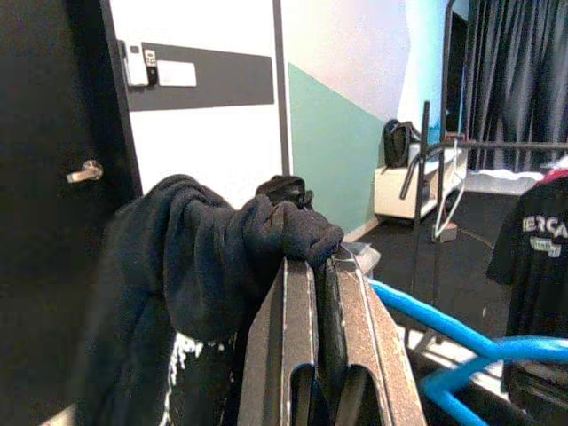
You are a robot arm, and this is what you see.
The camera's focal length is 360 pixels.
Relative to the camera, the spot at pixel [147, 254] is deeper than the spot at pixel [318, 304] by 4.1 cm.
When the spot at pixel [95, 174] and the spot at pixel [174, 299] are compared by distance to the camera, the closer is the spot at pixel [174, 299].
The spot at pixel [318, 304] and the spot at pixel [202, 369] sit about 5.4 cm from each other.
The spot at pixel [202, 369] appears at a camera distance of 11.4 cm.
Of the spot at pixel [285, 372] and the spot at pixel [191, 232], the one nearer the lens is the spot at pixel [285, 372].
